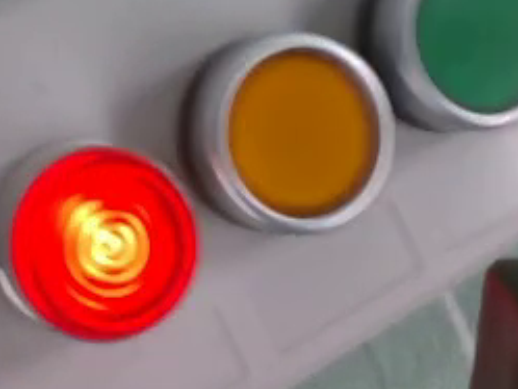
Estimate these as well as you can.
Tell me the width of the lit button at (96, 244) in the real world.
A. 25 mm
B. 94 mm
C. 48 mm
A
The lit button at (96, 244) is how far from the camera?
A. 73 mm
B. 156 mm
B
